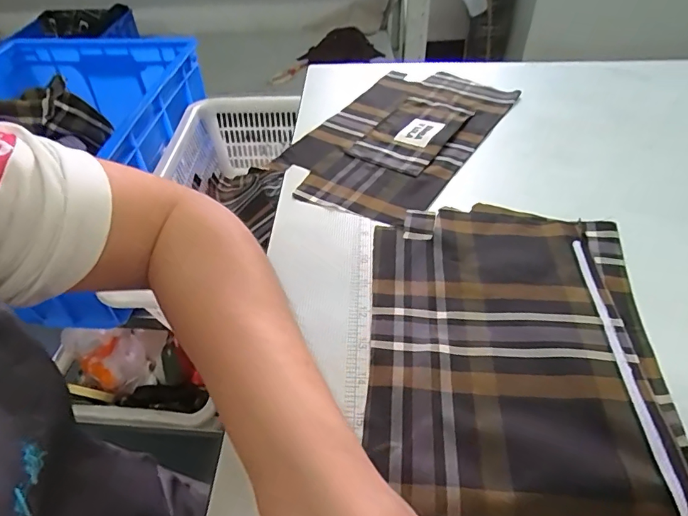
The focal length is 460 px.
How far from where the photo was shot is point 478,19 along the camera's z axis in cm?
209.2

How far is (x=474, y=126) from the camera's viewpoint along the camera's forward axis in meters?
0.48

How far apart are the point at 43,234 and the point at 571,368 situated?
29.0 centimetres

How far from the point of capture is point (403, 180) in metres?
0.42

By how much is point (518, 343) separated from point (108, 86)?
956mm

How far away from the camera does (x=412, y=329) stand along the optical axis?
30.0 cm

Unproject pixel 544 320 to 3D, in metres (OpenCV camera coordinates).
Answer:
(0.129, 0.040, 0.294)

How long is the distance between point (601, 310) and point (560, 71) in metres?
0.39

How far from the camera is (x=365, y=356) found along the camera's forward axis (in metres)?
0.29

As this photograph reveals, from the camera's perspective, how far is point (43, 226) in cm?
21.4

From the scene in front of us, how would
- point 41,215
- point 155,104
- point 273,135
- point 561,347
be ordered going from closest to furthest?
point 41,215
point 561,347
point 155,104
point 273,135

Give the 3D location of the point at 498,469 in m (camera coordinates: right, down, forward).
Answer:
(0.077, 0.106, 0.229)

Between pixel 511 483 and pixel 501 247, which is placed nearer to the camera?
pixel 511 483

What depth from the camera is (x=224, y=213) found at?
0.921ft

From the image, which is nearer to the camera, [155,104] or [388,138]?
[388,138]

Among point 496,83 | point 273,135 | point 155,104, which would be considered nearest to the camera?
point 496,83

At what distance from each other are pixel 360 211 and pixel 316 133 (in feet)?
0.46

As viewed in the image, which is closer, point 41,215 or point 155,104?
point 41,215

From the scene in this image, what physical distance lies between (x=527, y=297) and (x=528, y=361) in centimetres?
5.2

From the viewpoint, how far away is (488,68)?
1.943ft

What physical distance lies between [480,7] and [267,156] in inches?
66.09

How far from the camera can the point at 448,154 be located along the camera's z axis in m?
0.44

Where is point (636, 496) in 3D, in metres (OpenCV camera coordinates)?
(0.138, 0.112, 0.215)
